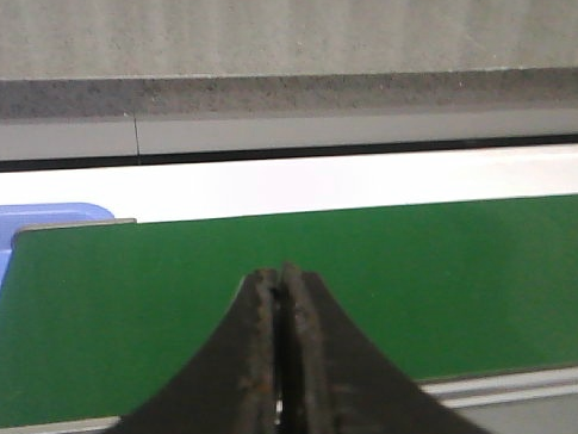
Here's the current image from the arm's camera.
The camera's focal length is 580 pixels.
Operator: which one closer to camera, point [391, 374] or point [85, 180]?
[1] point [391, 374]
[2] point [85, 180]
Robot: [1]
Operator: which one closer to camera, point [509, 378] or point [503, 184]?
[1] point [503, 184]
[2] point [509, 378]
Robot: [2]
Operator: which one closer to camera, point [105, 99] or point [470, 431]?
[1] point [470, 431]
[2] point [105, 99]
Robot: [1]
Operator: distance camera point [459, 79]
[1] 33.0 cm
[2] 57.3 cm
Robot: [2]
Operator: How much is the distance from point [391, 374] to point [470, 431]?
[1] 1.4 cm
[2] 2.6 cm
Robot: [1]
